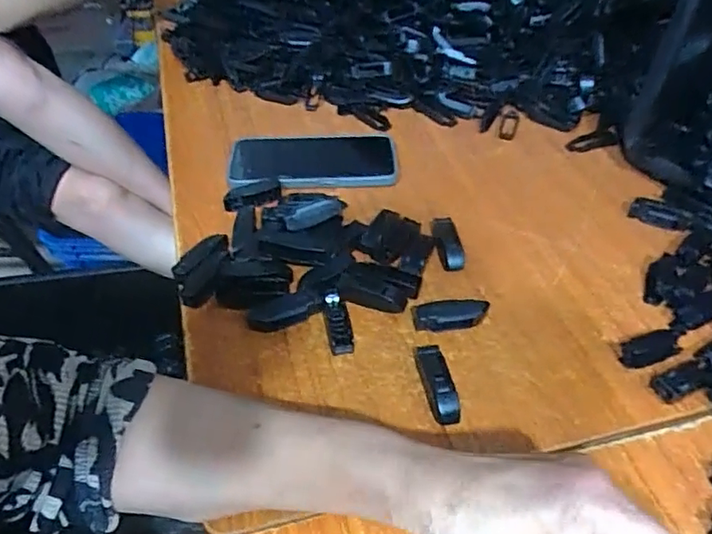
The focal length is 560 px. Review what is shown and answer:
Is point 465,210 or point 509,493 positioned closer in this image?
point 509,493

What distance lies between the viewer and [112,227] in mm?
796

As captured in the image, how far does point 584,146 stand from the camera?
61.0 cm

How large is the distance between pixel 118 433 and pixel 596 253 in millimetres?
394

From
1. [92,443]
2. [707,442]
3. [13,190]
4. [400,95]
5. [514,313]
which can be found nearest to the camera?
[92,443]

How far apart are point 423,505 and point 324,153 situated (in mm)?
388

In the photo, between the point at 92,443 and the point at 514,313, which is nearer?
the point at 92,443

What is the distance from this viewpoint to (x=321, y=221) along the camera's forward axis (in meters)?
0.476

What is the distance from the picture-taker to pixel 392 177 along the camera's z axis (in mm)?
541

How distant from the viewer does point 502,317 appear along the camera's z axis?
42.7 cm

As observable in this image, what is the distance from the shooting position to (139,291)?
2.667 ft

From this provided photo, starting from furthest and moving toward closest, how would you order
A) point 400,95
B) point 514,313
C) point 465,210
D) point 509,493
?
point 400,95
point 465,210
point 514,313
point 509,493

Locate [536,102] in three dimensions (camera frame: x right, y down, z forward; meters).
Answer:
(0.202, -0.185, 0.640)

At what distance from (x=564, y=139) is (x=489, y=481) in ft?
1.495

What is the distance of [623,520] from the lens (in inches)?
9.79

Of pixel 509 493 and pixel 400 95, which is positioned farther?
pixel 400 95

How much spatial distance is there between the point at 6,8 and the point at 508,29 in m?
0.569

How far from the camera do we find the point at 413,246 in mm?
468

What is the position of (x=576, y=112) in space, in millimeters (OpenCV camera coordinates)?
(243, -170, 631)

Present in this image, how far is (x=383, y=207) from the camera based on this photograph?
0.515 m

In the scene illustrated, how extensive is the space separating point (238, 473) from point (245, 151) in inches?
14.27

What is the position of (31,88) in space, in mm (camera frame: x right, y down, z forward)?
(-414, -227, 701)

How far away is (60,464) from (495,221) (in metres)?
0.385
